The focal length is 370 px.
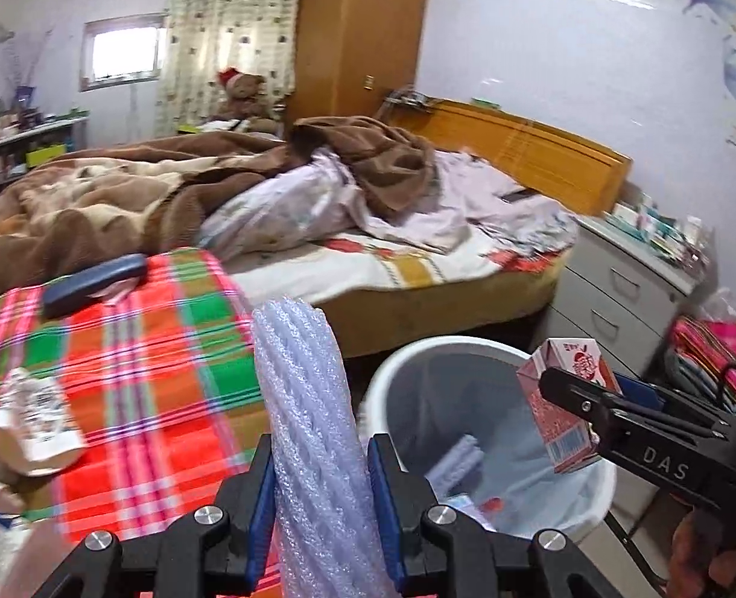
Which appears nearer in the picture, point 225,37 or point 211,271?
point 211,271

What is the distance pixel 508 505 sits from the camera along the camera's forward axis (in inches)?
12.88

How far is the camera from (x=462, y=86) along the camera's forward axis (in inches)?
68.07

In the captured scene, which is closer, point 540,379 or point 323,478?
point 323,478

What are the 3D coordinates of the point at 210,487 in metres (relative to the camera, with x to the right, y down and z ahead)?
(-0.098, 0.117, 0.197)

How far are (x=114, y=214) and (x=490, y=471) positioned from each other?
760 mm

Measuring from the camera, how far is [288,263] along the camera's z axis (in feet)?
2.327

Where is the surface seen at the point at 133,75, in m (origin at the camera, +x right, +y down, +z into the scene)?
(-1.495, -1.593, 1.800)

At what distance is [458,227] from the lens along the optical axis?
995 mm

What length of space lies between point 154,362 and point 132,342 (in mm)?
42

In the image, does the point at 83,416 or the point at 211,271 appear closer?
the point at 83,416

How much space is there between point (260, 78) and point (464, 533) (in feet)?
8.977

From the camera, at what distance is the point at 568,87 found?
1223 mm

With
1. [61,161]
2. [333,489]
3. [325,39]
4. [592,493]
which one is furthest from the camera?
[325,39]

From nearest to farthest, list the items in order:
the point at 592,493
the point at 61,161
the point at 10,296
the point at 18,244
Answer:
the point at 592,493, the point at 10,296, the point at 18,244, the point at 61,161

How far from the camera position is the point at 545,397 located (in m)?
0.176

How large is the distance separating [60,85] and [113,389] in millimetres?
2648

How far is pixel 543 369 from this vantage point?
18.5 centimetres

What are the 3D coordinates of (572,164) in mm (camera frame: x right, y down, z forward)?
(799, -542, 1222)

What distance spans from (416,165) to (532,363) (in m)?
1.000

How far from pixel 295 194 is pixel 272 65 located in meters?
2.098

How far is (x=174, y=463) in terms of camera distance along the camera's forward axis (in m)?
0.204

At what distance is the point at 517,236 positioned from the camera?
108.2cm
